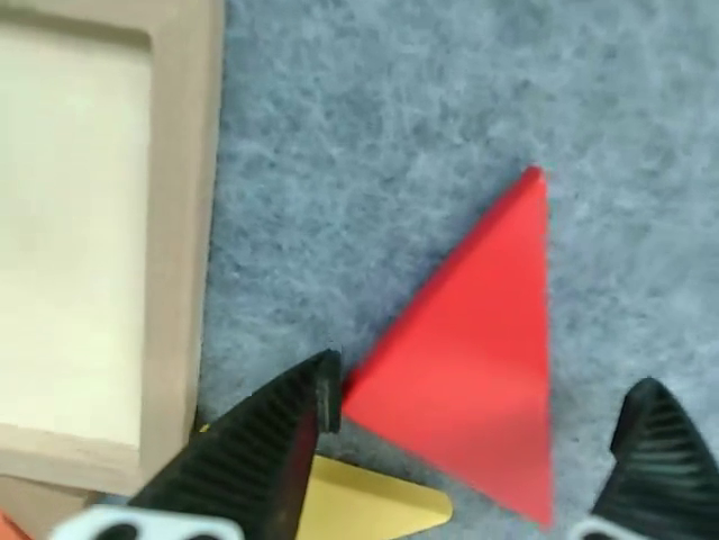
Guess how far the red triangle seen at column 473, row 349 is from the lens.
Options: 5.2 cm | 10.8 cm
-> 10.8 cm
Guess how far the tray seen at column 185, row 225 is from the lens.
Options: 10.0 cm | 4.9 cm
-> 10.0 cm
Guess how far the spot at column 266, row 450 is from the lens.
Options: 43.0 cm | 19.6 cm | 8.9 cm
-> 8.9 cm
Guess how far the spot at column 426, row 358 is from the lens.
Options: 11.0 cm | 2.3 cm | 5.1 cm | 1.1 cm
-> 11.0 cm
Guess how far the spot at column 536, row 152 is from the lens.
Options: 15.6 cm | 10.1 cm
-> 10.1 cm
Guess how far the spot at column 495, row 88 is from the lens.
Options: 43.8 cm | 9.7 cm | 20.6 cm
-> 9.7 cm
